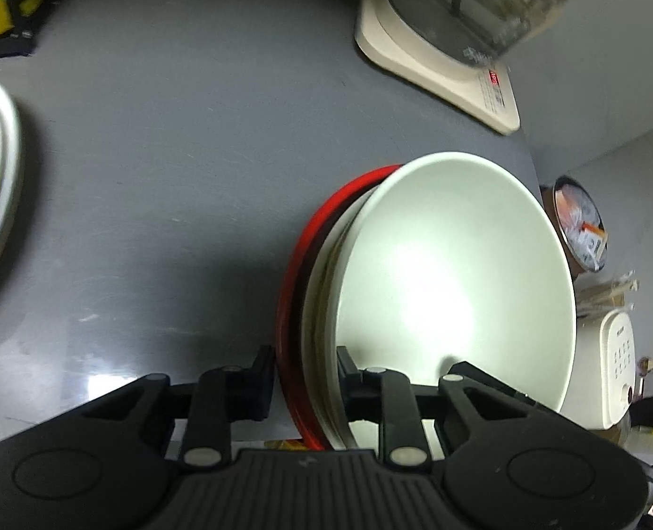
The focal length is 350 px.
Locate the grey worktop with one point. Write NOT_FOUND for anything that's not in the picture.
177,154
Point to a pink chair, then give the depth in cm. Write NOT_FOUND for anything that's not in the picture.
NOT_FOUND
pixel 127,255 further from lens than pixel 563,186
no
